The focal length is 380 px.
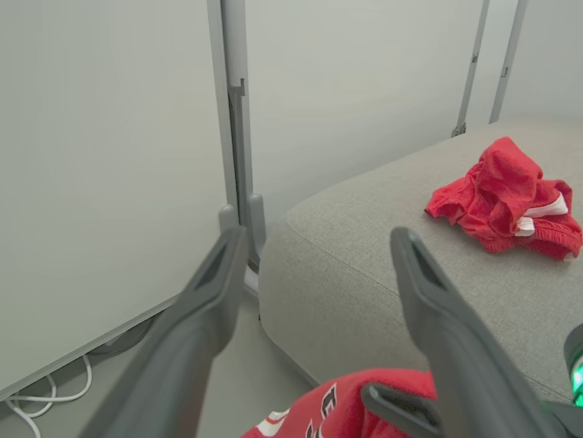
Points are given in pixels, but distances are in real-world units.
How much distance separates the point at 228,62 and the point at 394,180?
391 mm

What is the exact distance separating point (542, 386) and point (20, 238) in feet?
2.318

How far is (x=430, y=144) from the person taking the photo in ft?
4.646

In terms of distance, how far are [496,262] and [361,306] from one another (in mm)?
177

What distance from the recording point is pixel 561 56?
1.155 m

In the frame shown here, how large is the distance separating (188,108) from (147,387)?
0.695 m

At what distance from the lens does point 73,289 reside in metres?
0.682

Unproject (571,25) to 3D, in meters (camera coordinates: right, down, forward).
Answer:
(0.921, -0.640, 1.102)

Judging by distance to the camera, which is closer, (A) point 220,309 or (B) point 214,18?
(A) point 220,309

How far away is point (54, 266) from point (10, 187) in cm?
14.8

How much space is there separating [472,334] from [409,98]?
1251 millimetres

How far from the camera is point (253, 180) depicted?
87.6 centimetres

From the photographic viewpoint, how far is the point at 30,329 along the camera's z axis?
2.144 feet

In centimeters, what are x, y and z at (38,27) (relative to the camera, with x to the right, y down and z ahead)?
(-33.4, -25.4, 51.1)

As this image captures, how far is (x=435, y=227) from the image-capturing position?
0.510 metres

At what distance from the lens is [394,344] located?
0.433 metres

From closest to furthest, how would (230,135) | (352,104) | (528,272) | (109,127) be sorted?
(528,272) < (109,127) < (230,135) < (352,104)

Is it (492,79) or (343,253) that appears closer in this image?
(343,253)

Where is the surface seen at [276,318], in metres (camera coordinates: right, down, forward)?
(-0.024, 0.167, 0.636)

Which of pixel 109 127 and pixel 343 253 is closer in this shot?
pixel 343 253

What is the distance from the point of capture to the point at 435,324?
0.219 feet

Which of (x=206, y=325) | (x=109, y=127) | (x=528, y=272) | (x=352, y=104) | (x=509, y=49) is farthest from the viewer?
(x=509, y=49)

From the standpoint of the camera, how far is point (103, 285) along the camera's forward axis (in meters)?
0.718
